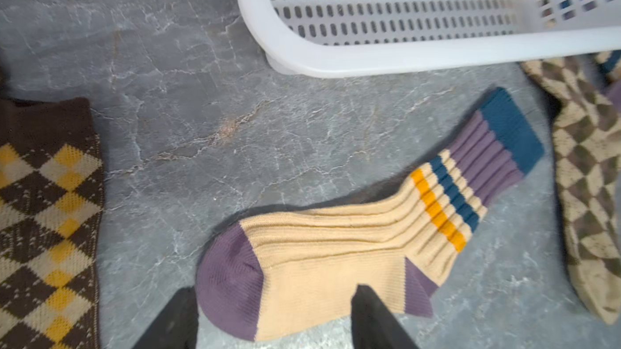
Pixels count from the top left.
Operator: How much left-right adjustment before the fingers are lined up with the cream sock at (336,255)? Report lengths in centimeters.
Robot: About 5.1 cm right.
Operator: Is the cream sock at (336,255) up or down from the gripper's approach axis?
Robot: Shift down.
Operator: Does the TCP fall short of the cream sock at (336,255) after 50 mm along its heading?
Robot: yes
